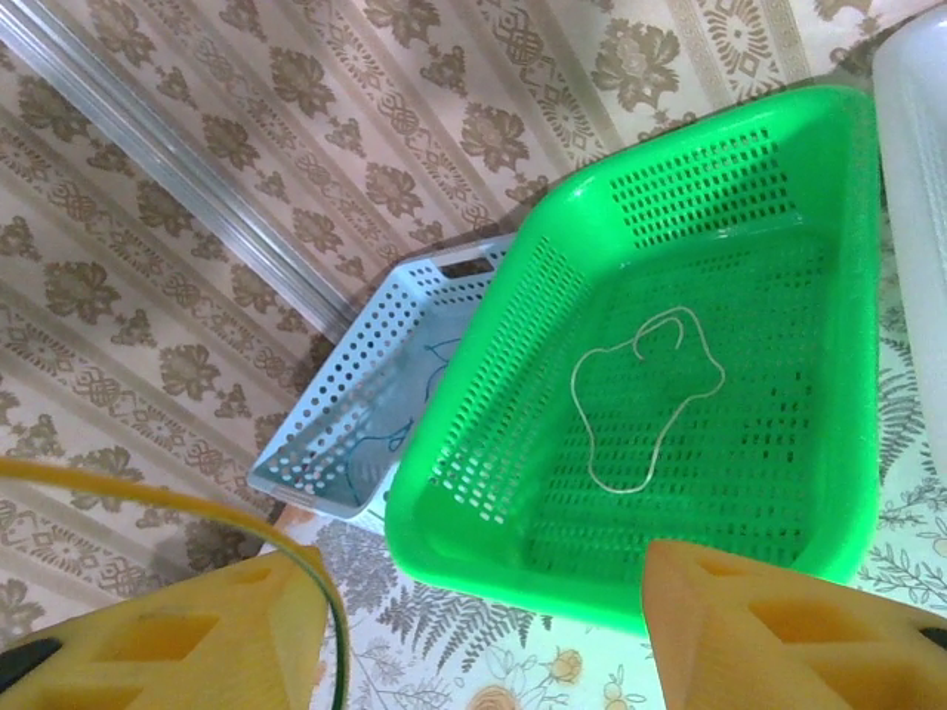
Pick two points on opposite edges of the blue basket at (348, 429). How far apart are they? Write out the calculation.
Physical size ≈ 29.8 cm
Opposite edges: (300, 505), (485, 239)
Apparent size = √((485 − 300)² + (505 − 239)²) = 324 px
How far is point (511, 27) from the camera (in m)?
0.445
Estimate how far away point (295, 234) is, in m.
0.729
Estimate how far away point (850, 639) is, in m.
0.065
